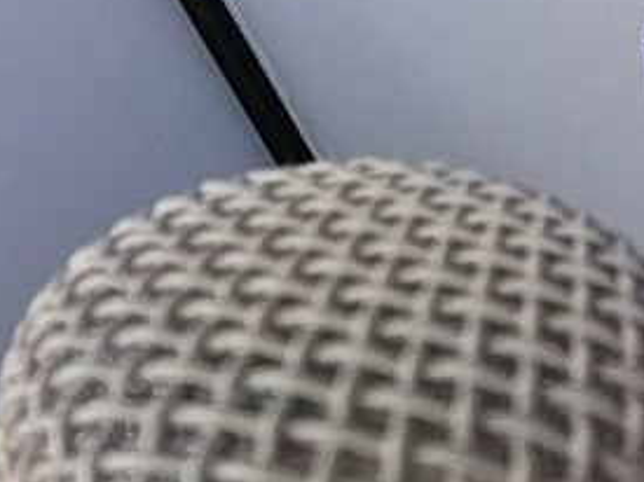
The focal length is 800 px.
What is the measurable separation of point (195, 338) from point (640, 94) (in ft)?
1.855

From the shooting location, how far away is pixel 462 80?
667 millimetres

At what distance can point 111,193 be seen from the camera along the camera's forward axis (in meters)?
0.775

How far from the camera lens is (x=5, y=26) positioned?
0.706 metres

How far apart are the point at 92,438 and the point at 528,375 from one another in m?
0.030

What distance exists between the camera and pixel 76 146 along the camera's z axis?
29.65 inches

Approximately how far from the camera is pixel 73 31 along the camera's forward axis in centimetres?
74.9

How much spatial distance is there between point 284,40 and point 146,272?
76.8 cm

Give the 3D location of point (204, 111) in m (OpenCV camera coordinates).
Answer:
(-0.124, -0.138, 0.841)

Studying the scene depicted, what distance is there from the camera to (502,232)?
0.203 ft

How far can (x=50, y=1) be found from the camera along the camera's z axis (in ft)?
2.409

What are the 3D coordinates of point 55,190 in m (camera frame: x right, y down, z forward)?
(-0.255, -0.050, 0.739)

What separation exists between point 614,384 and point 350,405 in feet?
0.062

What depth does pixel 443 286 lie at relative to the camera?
0.057 meters

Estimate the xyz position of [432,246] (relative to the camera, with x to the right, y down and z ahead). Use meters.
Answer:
(0.008, 0.000, 0.060)

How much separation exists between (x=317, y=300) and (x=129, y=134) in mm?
766

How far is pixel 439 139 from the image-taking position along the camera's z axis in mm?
734
